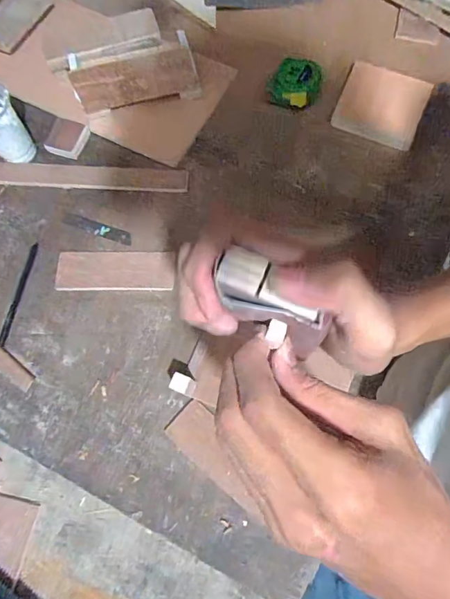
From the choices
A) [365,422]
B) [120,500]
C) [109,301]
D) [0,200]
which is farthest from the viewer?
[0,200]

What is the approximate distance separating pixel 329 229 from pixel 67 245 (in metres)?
0.347

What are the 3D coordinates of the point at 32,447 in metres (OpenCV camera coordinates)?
(-0.213, 0.166, 0.498)

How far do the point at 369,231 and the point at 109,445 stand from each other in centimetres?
41.6

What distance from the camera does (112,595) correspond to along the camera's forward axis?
0.492m

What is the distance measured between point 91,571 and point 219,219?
44.4 cm

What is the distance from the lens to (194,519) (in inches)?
18.24

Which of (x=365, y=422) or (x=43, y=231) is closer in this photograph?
(x=365, y=422)

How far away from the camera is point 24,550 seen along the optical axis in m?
0.509

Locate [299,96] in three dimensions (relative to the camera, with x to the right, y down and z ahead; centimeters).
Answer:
(10.6, -28.5, 58.5)

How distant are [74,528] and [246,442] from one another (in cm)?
44.4

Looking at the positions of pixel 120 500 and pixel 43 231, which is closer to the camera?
pixel 120 500

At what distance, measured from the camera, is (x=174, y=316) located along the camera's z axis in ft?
1.742

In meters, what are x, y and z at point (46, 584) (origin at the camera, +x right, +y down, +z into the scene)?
(-0.197, 0.319, 0.498)

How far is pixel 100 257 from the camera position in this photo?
0.561 metres

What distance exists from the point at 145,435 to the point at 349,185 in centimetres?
41.4

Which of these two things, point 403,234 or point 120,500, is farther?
point 403,234

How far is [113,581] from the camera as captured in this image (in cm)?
49.8

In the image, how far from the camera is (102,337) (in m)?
0.532

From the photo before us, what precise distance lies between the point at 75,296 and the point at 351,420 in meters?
0.435

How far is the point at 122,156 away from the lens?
599 mm

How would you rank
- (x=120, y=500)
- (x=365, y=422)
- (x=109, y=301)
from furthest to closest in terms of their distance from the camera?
(x=109, y=301), (x=120, y=500), (x=365, y=422)

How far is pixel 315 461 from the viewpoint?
16.2 cm
